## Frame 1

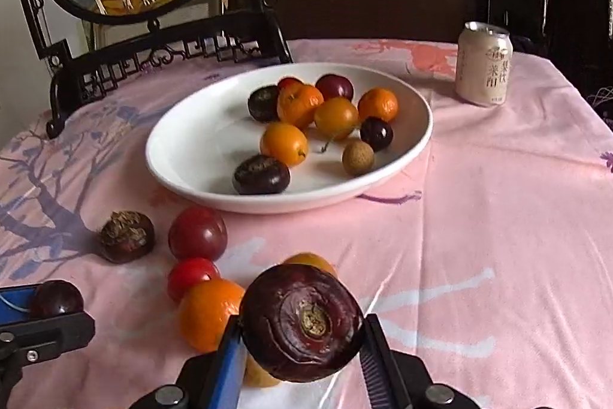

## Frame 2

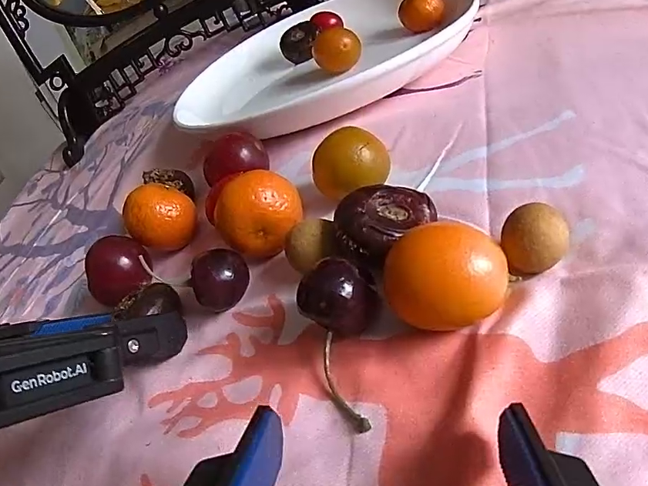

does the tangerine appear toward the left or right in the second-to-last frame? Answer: Left.
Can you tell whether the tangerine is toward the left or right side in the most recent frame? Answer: Right.
